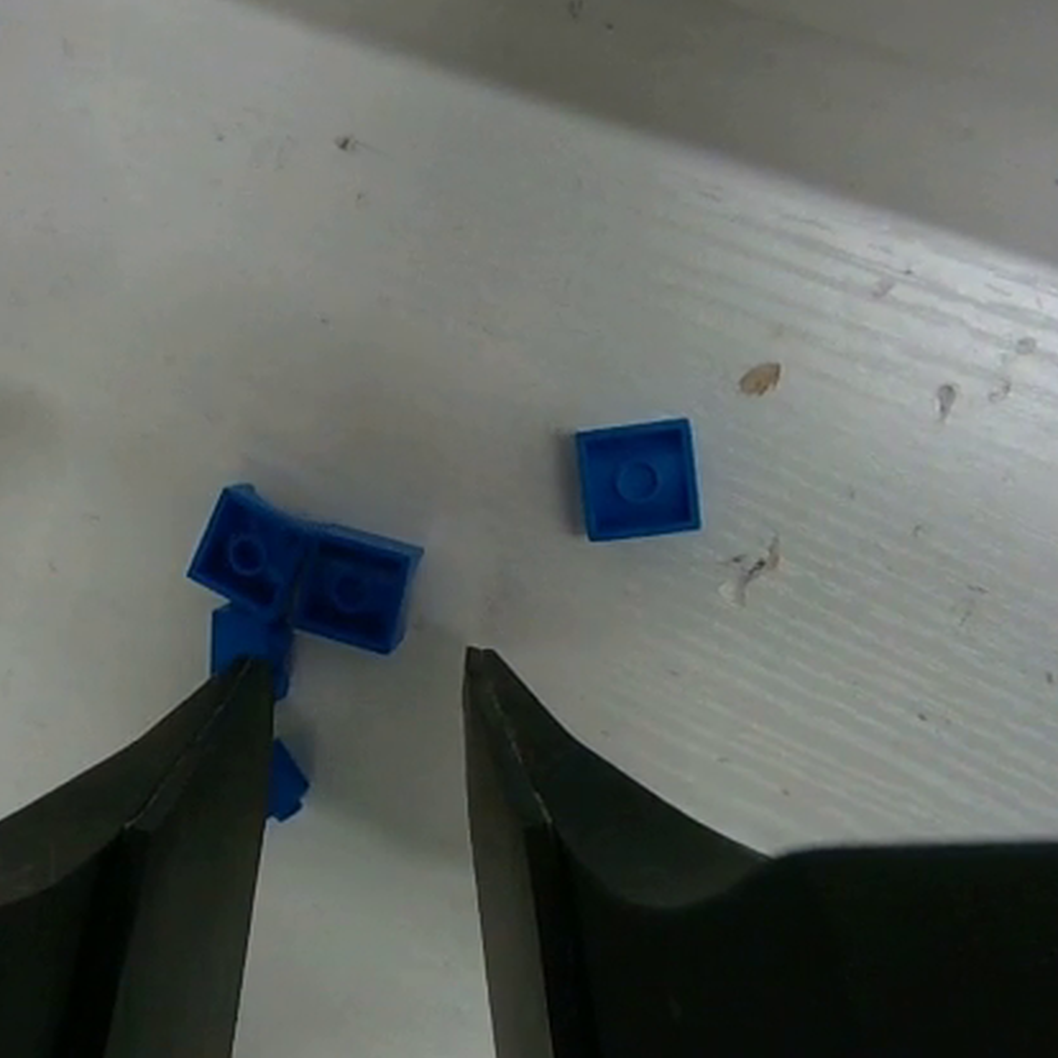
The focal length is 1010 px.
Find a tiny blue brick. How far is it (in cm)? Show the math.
Location: (251, 550)
Opposite edges: (207, 527), (298, 573)
Span in the image = sqrt((298 - 207)^2 + (573 - 527)^2) = 102 px
True span: about 1.6 cm
Distance = focal length * true span / span in the image = 1010 * 1.6 / 102 = 15.8 cm
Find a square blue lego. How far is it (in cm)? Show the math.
Location: (637, 471)
Opposite edges: (580, 486), (694, 474)
Span in the image = sqrt((694 - 580)^2 + (486 - 474)^2) = 115 px
True span: about 1.6 cm
Distance = focal length * true span / span in the image = 1010 * 1.6 / 115 = 14.1 cm
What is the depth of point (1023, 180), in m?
0.132
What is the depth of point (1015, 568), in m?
0.139
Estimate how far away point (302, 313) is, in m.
0.157
